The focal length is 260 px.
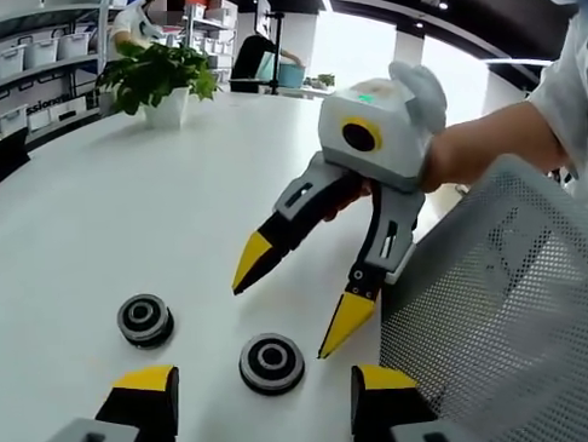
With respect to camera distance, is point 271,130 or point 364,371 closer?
point 364,371

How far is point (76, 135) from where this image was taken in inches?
27.24

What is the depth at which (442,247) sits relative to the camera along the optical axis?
0.219 meters

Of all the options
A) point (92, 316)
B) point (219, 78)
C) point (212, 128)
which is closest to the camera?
point (92, 316)

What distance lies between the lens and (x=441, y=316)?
188mm

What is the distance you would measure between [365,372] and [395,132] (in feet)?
0.410

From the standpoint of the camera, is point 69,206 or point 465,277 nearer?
point 465,277

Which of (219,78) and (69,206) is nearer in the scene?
(69,206)

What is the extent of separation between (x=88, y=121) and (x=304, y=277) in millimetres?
2723

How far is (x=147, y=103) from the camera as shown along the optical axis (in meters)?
0.599

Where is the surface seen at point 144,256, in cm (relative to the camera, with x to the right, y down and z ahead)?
(-15.4, 3.3, 23.1)

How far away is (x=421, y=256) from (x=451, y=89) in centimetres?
556.4

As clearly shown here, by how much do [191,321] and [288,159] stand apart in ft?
1.316

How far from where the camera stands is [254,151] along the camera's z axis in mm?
534

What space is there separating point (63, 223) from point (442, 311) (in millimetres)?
470

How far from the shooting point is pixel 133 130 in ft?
2.220

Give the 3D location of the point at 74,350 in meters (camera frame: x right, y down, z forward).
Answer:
(-0.174, 0.097, 0.127)

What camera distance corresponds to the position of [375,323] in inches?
8.11

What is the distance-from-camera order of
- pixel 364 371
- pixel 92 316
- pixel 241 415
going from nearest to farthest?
pixel 364 371, pixel 241 415, pixel 92 316

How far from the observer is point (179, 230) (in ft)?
0.902

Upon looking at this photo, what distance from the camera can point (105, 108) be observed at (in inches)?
43.95

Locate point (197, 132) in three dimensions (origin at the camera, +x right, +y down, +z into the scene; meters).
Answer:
(-0.256, -0.248, 0.639)

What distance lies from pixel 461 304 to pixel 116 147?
2.452 feet
